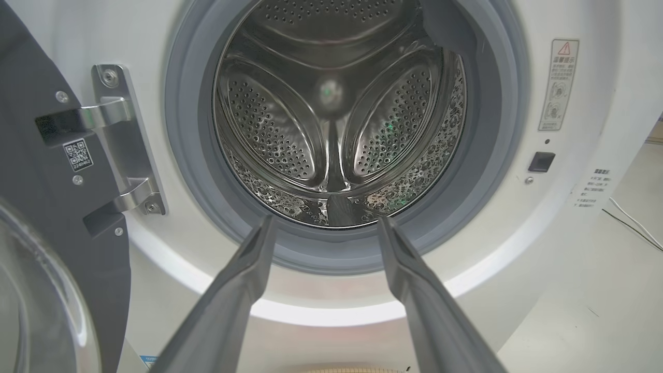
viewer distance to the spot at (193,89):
19cm.
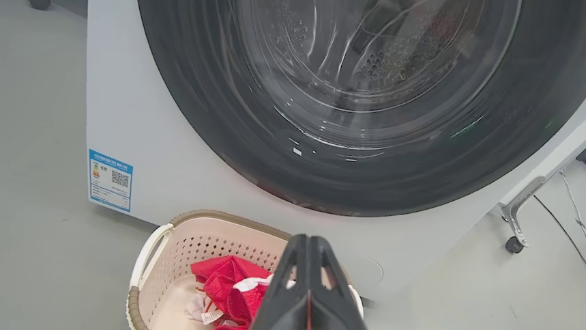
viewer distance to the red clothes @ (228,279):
47cm.
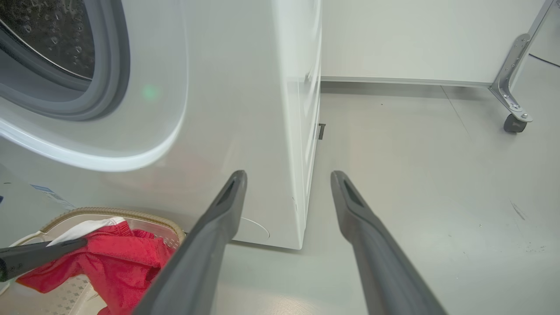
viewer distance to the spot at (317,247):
42cm.
